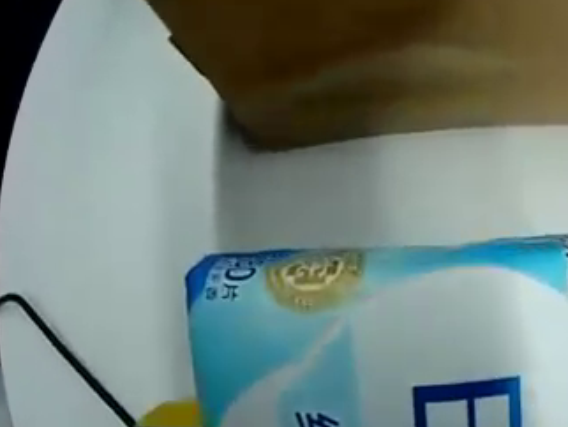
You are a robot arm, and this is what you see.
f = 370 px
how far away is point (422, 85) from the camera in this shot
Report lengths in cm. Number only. 9.6
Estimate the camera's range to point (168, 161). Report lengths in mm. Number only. 162
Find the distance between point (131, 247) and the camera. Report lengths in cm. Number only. 15.9
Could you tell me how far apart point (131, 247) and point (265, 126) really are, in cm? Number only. 8.4
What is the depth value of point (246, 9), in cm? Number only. 7.2
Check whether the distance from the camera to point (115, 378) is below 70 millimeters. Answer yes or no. No
